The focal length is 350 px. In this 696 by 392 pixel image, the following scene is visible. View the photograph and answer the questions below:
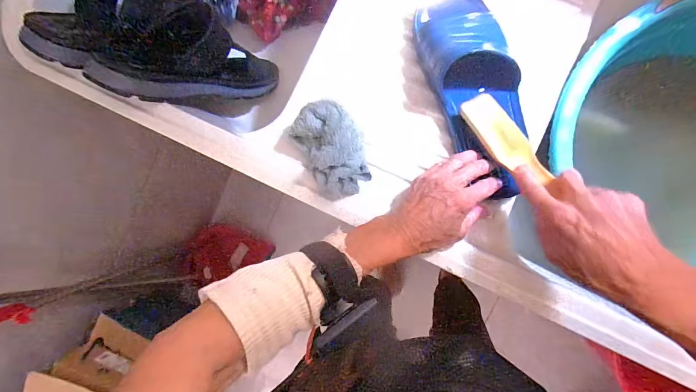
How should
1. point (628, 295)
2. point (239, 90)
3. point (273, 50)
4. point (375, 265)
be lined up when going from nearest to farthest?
1. point (628, 295)
2. point (375, 265)
3. point (239, 90)
4. point (273, 50)

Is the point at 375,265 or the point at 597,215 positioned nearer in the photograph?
the point at 597,215

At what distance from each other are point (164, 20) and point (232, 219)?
42.6 centimetres

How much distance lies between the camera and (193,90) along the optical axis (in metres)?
0.49

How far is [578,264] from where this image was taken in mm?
277

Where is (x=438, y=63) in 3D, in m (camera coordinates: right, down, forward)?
(0.102, -0.150, 0.395)

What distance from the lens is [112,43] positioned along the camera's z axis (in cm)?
44.2

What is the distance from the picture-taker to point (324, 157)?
38.3cm

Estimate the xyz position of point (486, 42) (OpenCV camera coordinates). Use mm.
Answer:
(162, -179, 408)

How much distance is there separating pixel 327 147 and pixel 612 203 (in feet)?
0.86

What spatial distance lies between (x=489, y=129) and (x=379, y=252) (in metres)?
0.18

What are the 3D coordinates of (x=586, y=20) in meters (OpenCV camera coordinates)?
(0.306, -0.224, 0.446)

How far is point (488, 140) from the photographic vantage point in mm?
373

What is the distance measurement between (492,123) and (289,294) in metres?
0.27

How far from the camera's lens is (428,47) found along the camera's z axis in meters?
0.41

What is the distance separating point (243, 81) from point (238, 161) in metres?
0.19

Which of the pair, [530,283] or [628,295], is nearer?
[628,295]

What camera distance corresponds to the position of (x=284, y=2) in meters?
0.58

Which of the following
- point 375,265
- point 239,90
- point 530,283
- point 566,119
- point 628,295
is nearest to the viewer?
point 628,295

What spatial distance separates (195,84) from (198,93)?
0.01 meters

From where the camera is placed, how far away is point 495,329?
1.15m

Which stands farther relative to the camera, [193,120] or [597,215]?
[193,120]

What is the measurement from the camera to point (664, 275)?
0.810 ft
